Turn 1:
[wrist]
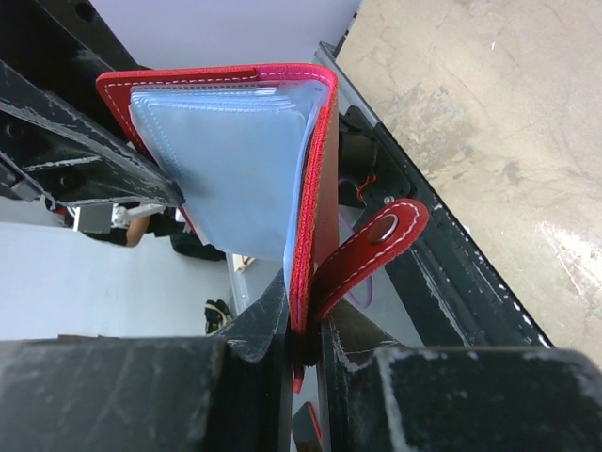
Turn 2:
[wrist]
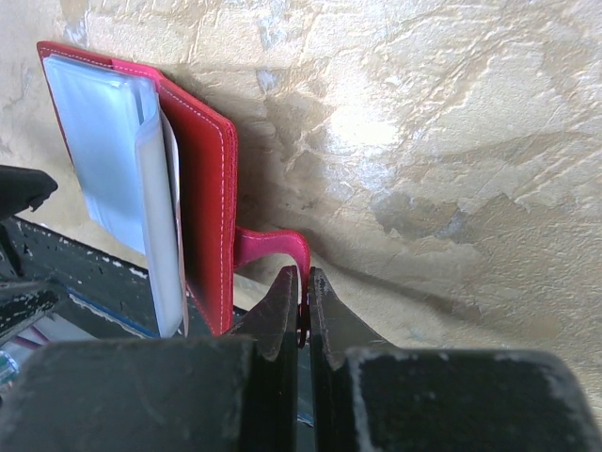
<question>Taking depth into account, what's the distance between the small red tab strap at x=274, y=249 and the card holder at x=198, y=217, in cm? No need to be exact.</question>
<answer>3</answer>
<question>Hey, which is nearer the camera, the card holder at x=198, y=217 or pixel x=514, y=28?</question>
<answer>pixel x=514, y=28</answer>
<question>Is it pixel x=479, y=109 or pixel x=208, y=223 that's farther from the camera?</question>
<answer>pixel x=208, y=223</answer>
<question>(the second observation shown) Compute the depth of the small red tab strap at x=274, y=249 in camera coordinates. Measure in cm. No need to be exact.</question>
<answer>15</answer>
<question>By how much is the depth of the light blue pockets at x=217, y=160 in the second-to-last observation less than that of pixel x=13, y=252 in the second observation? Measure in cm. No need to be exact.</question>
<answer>23</answer>
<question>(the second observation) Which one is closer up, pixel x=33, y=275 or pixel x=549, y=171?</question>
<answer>pixel x=549, y=171</answer>
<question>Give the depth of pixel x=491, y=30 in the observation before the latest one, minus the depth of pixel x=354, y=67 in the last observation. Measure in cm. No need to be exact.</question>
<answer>25</answer>
